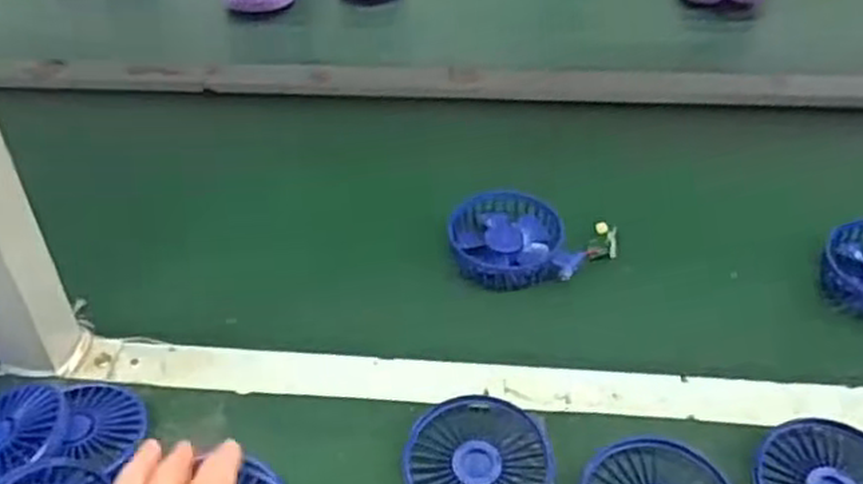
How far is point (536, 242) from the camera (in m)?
0.642
